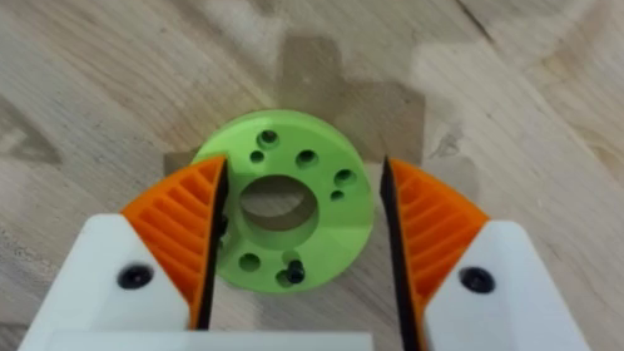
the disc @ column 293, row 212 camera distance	23 centimeters
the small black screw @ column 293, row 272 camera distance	22 centimeters
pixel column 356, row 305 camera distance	25 centimeters
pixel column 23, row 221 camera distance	22 centimeters
